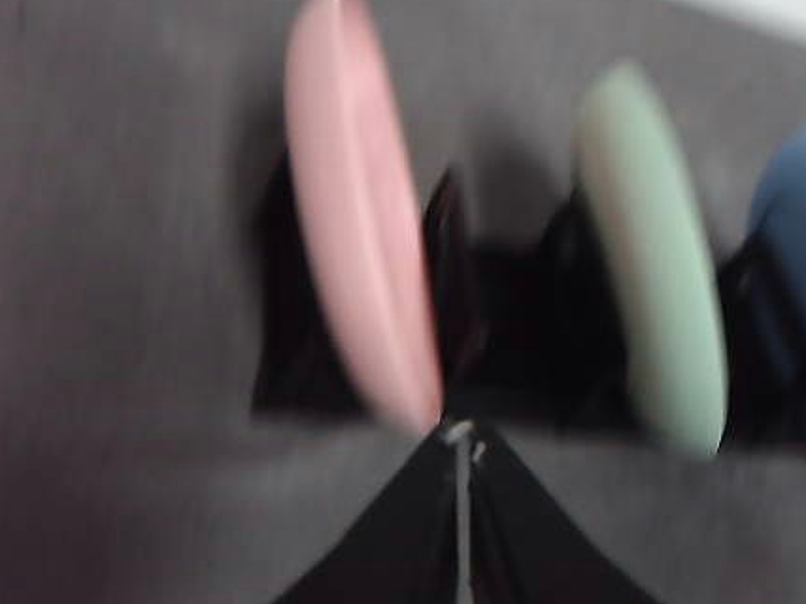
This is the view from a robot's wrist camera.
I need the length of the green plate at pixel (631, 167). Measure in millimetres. 180 millimetres
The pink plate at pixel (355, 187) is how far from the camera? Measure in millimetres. 273 millimetres
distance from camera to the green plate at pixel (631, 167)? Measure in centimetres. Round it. 36 centimetres
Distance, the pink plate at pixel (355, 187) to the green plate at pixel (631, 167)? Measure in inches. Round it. 5 inches
